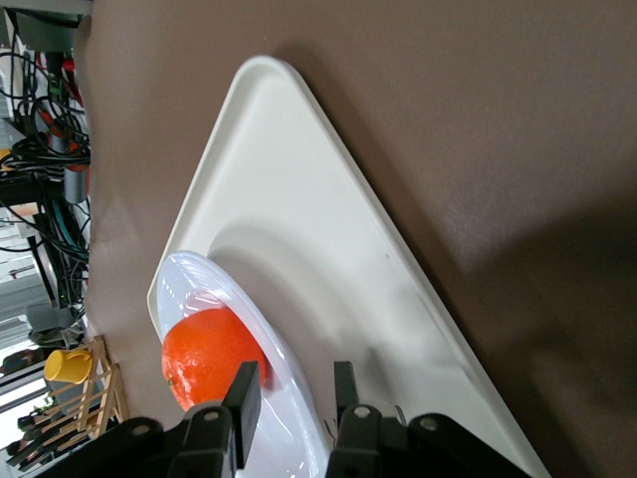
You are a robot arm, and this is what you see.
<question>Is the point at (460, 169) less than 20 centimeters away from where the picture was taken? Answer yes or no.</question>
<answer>yes</answer>
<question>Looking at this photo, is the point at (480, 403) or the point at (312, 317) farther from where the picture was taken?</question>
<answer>My answer is the point at (312, 317).</answer>
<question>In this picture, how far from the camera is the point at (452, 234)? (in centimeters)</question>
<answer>I'd say 14.5 centimeters.</answer>
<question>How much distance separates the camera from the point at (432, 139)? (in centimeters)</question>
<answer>Somewhere near 14.1 centimeters.</answer>
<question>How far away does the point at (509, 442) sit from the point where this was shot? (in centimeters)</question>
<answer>That's 14.2 centimeters.</answer>
